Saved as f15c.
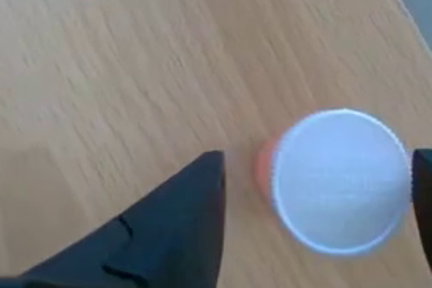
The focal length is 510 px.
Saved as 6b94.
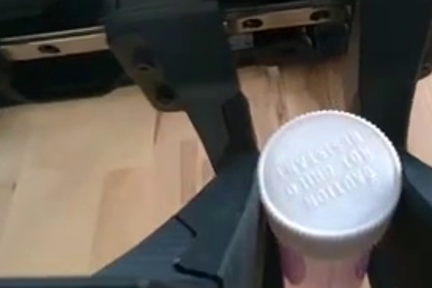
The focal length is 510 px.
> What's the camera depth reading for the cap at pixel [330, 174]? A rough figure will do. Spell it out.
four inches
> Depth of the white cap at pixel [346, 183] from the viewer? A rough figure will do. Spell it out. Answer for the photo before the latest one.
four inches
